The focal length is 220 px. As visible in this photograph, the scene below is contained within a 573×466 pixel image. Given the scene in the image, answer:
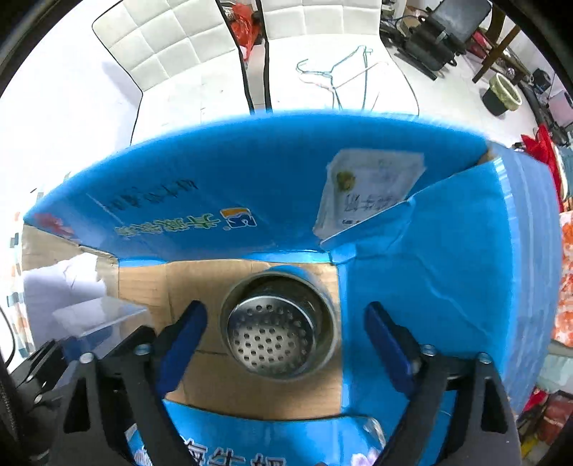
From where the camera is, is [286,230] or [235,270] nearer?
[286,230]

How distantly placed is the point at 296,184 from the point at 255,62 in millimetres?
727

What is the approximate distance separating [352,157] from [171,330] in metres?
0.097

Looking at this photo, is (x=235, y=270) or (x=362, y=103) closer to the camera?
(x=235, y=270)

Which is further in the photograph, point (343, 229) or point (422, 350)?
point (343, 229)

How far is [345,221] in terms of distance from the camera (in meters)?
0.112

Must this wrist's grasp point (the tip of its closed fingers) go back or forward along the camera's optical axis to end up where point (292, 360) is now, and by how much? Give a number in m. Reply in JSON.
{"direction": "back", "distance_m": 0.034}

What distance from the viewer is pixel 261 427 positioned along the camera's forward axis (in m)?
0.147

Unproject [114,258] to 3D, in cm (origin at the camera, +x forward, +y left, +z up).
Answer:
(16.9, 16.7, -1.4)

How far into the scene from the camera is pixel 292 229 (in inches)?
4.80

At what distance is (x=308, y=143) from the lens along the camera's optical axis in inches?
2.47

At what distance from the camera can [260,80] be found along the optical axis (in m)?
0.522

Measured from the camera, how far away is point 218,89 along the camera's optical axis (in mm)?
513

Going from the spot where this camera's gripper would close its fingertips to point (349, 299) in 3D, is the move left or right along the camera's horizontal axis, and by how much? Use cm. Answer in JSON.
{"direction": "right", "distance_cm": 4.5}

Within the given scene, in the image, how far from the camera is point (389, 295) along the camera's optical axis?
0.113 meters

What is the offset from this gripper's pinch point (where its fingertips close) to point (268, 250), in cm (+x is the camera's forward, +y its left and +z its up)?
(2.3, 1.2, 3.2)

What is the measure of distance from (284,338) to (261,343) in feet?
0.038

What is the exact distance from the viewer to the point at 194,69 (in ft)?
1.748

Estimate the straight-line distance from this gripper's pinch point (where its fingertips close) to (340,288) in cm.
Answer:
4.5

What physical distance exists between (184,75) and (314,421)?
2.994ft

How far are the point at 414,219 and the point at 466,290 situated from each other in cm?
4.1

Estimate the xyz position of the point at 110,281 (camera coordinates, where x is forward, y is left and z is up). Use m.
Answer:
(0.172, 0.177, -0.038)

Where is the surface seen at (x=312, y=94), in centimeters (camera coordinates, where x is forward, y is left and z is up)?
(47.3, -7.2, 38.3)

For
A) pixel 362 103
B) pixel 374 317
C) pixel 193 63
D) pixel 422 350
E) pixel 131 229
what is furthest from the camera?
pixel 193 63

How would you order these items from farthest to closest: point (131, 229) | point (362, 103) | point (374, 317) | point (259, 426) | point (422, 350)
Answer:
point (362, 103), point (259, 426), point (131, 229), point (374, 317), point (422, 350)

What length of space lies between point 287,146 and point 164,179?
0.165ft

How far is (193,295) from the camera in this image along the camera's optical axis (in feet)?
0.558
